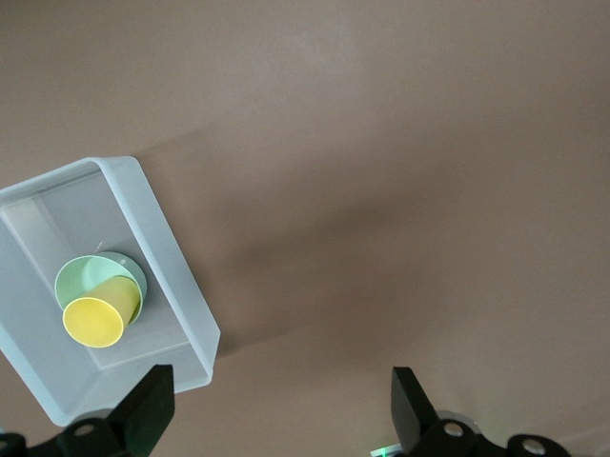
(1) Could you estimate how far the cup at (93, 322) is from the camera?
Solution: Approximately 0.474 m
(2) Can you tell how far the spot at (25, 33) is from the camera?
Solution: Approximately 0.448 m
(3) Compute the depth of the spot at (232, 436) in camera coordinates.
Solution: Approximately 0.655 m
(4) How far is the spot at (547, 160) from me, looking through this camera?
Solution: Approximately 0.498 m
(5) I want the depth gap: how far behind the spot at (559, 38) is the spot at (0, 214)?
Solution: Approximately 0.071 m
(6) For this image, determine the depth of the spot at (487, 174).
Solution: Approximately 0.505 m
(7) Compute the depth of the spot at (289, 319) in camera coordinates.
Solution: Approximately 0.577 m
